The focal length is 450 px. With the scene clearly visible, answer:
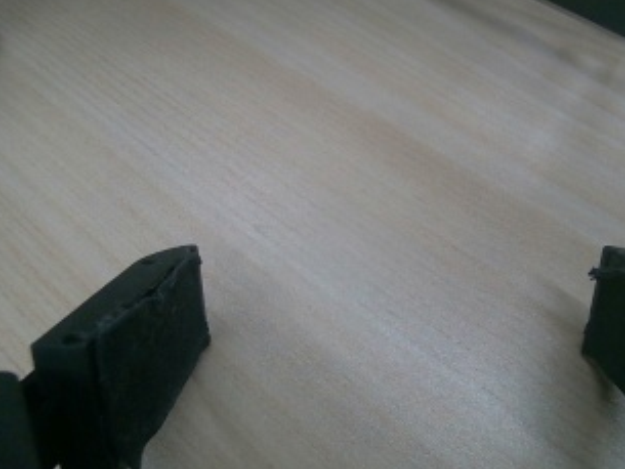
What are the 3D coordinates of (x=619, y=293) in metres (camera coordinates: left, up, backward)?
(-0.052, -0.010, -0.071)

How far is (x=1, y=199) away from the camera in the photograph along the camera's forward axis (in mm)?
126

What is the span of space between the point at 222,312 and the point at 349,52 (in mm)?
92

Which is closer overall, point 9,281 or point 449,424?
point 449,424

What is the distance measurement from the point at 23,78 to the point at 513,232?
0.155 meters

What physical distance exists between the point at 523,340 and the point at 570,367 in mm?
11

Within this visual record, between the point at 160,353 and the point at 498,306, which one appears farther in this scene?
the point at 498,306

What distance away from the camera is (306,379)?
98 millimetres

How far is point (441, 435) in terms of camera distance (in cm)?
9.0

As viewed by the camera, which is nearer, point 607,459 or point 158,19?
point 607,459

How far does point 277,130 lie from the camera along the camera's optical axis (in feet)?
0.430

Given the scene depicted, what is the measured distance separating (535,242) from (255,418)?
0.258 feet

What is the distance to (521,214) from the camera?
11.2 centimetres

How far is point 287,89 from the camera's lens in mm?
138

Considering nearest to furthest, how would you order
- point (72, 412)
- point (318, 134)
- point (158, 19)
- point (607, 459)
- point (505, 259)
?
point (72, 412), point (607, 459), point (505, 259), point (318, 134), point (158, 19)

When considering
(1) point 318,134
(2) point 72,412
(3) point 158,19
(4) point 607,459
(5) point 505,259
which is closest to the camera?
(2) point 72,412

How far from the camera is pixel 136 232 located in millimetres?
118

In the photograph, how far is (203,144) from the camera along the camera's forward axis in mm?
130

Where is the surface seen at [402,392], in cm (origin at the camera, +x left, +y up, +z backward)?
(-2.0, -3.4, -9.4)

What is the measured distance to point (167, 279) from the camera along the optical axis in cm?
7.3

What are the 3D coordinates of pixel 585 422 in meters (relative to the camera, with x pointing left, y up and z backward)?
(-0.057, -0.040, -0.088)
